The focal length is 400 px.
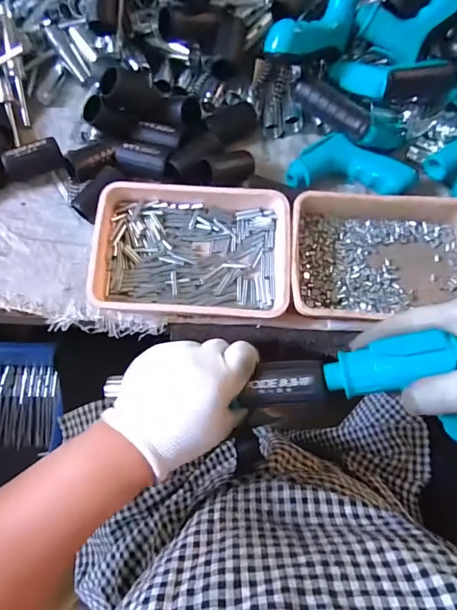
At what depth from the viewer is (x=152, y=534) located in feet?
1.332

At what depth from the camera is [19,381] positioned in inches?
26.28

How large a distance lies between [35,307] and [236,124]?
0.315 metres

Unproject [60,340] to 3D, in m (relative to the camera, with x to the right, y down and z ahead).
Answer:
(-0.223, 0.047, 0.525)

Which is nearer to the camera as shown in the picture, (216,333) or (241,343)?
(241,343)

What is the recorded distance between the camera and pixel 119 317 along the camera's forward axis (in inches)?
16.88

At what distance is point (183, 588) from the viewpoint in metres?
0.237

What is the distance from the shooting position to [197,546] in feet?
0.890

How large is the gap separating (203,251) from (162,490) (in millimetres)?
282

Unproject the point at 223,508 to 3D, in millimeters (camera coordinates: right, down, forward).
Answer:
(-4, 154, 305)

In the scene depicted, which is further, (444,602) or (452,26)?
(452,26)

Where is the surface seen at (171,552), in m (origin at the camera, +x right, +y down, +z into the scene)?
(-0.039, 0.169, 0.272)

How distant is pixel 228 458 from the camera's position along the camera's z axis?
51.1 centimetres

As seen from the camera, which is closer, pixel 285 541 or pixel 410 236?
pixel 285 541

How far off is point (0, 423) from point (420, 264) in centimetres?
68.5

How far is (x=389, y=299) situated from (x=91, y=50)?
0.459m

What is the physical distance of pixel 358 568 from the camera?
0.804ft

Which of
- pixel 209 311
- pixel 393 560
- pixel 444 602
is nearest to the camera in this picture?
pixel 444 602

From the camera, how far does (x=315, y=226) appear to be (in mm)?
459

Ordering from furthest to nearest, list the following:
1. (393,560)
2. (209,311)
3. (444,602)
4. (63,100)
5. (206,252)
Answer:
(63,100) → (206,252) → (209,311) → (393,560) → (444,602)

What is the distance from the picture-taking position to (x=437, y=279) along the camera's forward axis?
17.70 inches

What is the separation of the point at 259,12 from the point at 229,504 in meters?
0.527

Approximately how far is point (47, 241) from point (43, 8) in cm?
30.0
